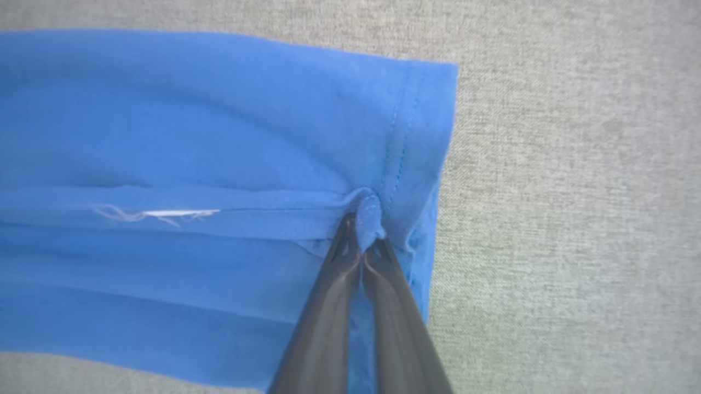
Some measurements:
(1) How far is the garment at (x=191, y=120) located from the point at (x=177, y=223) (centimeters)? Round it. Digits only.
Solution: 4
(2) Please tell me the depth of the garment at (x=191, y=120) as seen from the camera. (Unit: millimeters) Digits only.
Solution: 100
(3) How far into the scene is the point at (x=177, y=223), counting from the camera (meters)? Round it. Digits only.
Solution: 0.10
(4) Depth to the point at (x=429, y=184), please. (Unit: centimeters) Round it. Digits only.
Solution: 9
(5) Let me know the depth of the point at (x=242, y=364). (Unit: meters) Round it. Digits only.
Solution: 0.10
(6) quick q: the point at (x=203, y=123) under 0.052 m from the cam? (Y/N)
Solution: N
